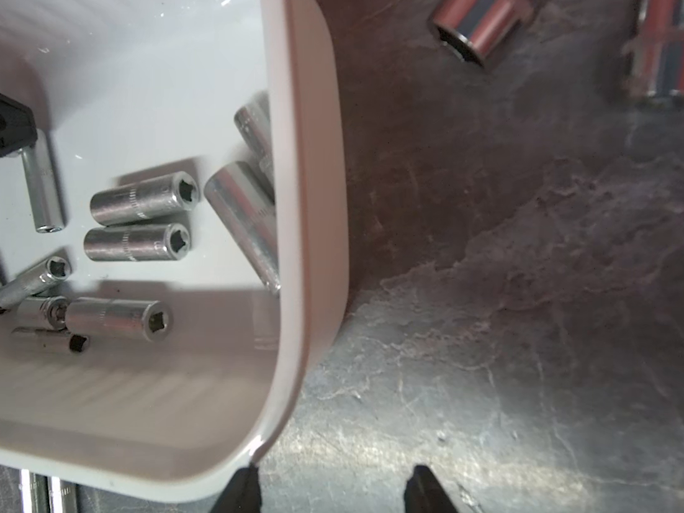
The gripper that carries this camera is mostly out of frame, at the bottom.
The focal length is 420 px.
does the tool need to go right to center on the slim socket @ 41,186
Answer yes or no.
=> No.
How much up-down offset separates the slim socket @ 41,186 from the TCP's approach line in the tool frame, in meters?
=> Up by 0.026 m.
